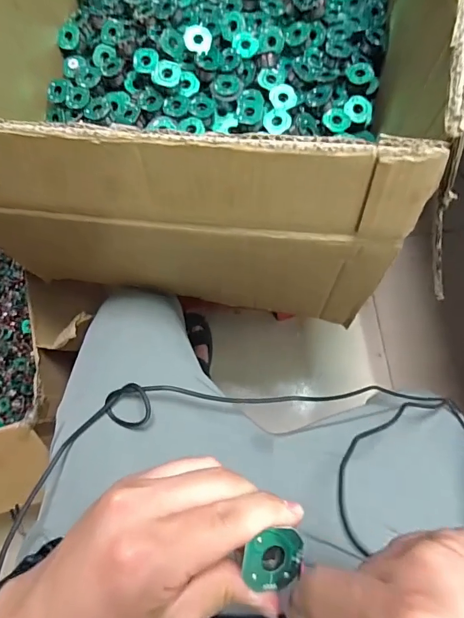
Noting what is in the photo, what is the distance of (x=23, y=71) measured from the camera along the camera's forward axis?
0.518 meters

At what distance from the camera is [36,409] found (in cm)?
55.3

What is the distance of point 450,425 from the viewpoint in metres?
0.572

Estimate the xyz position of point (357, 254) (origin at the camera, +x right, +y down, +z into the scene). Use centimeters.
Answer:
(10.7, -4.6, 35.3)

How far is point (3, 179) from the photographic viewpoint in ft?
1.112

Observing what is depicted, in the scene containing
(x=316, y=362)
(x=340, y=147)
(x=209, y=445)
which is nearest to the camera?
(x=340, y=147)

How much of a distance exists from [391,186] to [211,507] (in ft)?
0.758

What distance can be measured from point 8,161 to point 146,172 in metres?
0.111

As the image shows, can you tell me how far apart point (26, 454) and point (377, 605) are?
556mm

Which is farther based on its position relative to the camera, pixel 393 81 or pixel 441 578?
pixel 393 81

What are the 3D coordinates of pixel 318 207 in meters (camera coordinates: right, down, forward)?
(0.066, -0.077, 0.316)

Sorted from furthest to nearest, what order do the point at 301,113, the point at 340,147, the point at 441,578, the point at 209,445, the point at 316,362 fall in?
the point at 316,362 > the point at 301,113 > the point at 209,445 > the point at 340,147 > the point at 441,578

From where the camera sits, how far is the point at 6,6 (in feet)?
1.525

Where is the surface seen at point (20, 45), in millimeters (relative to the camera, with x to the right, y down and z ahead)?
(-255, -319, 501)

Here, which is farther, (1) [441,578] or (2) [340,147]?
(2) [340,147]

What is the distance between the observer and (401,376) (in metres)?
1.013

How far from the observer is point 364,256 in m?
0.353

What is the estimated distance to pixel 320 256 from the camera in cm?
37.4

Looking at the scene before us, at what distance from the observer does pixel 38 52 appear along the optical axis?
0.534m

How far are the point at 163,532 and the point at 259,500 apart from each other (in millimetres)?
49

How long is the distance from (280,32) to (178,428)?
19.42 inches

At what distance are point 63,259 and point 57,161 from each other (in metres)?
0.189
